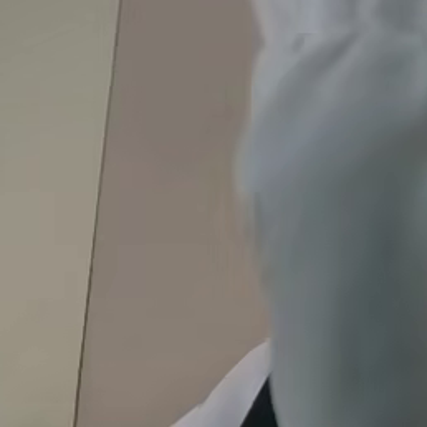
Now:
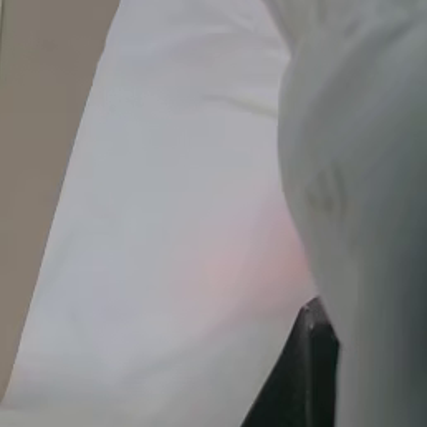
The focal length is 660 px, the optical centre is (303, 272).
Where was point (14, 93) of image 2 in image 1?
[123, 168]
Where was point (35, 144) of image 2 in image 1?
[142, 212]
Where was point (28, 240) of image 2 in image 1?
[136, 294]
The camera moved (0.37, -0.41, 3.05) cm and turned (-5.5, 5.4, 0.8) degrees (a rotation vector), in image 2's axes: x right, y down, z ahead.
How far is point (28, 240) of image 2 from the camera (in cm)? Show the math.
In image 1: (136, 294)
Lens distortion: small
Without the rotation = (136, 294) rotated by (5.5, -5.4, -0.8) degrees = (68, 233)
Disparity in x = 68 - 28 = 40 px
Pixels from centre = 68 - 303 = -235 px
Depth = (focal length * move right - pixels from centre * move ahead) / disparity = (660 * 0.37 - (-235) * 3.05) / 40 = (244.2 - (-716.75)) / 40 = 960.95 / 40 = 24.0 cm
